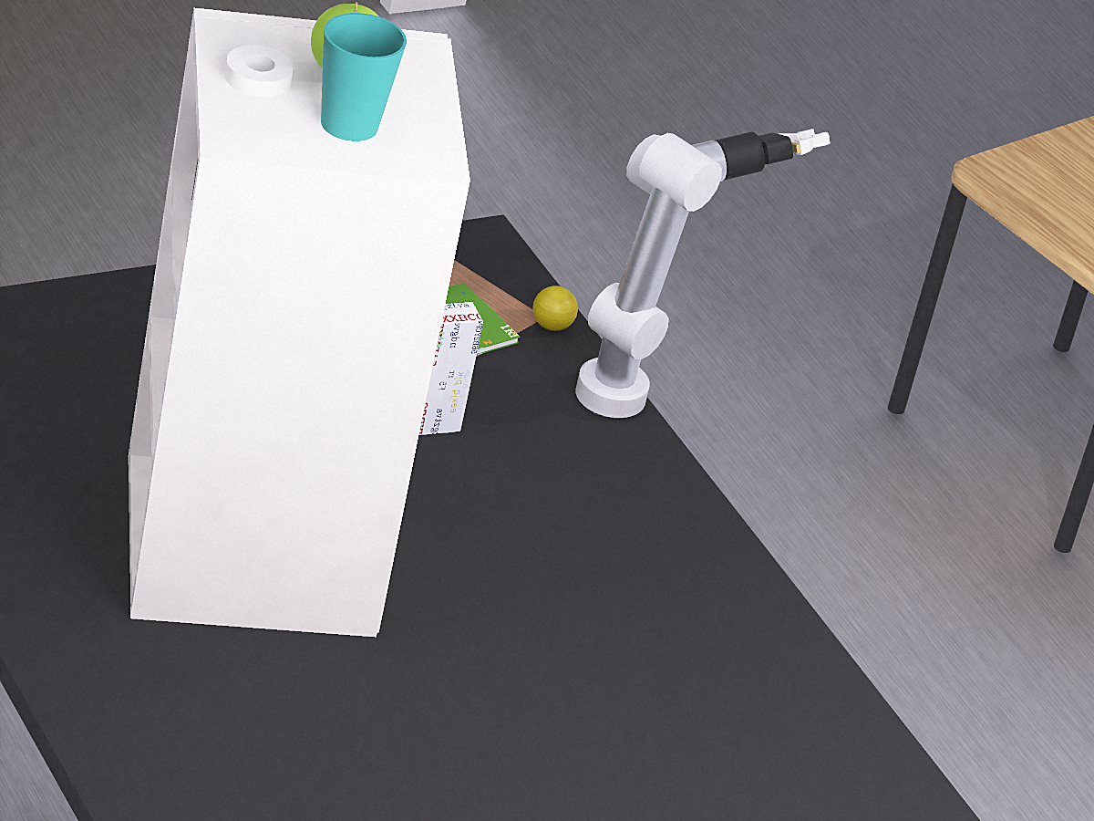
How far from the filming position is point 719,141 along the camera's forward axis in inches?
191.04

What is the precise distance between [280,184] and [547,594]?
72.6 centimetres

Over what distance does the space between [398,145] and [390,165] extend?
41 mm

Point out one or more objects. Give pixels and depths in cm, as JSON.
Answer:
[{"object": "ball", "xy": [555, 308], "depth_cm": 492.0}]

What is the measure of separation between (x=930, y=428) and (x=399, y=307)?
217.2 centimetres

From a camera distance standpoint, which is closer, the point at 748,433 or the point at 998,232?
the point at 748,433

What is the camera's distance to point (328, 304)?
413.4cm

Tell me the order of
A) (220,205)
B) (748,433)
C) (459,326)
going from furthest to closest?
(748,433) → (459,326) → (220,205)

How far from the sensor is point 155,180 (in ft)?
20.793

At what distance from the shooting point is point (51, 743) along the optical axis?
4190 mm

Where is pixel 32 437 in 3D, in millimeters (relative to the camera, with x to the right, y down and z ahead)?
(-604, 32, 4599)

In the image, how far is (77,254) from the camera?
20.134 feet

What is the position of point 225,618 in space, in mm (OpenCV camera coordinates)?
(-360, 233, 4387)

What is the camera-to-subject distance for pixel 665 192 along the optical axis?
4.681 meters

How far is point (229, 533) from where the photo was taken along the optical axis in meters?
4.312

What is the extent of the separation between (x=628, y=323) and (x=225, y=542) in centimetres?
67.9

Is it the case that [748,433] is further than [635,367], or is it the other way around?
[748,433]

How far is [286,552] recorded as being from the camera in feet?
14.226
